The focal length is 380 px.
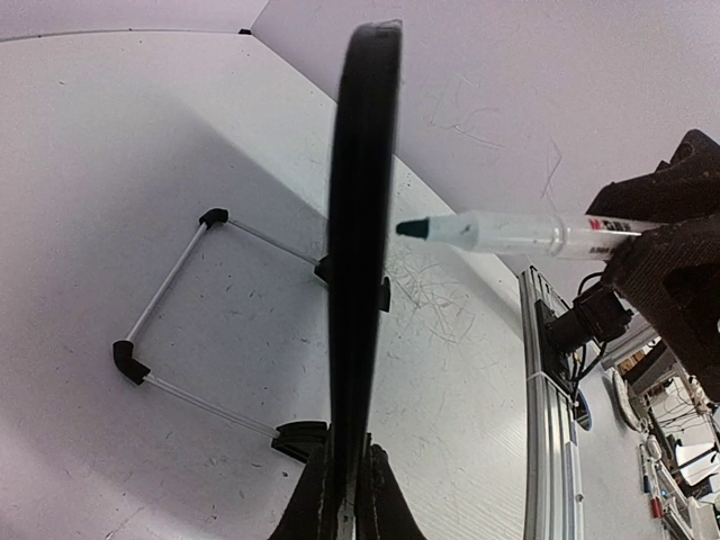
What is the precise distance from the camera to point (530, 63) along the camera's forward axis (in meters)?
0.546

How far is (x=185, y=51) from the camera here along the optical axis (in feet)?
1.439

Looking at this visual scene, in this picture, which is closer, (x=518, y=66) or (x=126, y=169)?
(x=126, y=169)

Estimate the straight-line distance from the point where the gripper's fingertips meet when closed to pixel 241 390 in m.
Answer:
0.140

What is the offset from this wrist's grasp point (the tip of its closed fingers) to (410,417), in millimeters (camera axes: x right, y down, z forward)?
(48, 72, 194)

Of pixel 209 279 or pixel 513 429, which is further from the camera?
pixel 513 429

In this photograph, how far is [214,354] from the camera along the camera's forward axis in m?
0.219

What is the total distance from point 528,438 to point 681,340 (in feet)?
1.179

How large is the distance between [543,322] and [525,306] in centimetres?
4.4

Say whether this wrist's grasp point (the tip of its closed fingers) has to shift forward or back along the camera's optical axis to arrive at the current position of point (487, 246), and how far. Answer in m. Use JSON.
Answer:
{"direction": "back", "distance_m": 0.028}

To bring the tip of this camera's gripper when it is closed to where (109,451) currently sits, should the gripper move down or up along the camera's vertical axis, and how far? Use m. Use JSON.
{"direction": "down", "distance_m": 0.039}

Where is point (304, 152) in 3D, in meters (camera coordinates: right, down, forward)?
(-0.056, -0.136, 0.457)

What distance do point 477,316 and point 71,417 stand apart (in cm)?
44.8

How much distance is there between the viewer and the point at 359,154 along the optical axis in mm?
42

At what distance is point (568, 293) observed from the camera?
0.711m

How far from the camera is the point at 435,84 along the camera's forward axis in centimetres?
61.9

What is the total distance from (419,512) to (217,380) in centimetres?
16.8

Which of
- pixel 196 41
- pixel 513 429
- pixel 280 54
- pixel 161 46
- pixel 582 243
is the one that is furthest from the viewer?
pixel 280 54

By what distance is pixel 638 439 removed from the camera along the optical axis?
63.2cm

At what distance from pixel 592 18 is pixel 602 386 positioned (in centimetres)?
69.8

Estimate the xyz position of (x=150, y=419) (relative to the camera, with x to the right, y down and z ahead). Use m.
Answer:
(-0.104, 0.081, 0.169)

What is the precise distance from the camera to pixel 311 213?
1.248 ft

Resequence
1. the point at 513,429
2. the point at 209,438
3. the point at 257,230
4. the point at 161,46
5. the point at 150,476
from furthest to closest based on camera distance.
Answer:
the point at 161,46
the point at 513,429
the point at 257,230
the point at 209,438
the point at 150,476

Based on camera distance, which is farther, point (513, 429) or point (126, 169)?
point (513, 429)

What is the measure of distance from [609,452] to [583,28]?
2.338 feet

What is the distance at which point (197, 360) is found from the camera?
209 millimetres

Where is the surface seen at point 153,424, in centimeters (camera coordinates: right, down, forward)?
(-10.2, 8.3, 16.8)
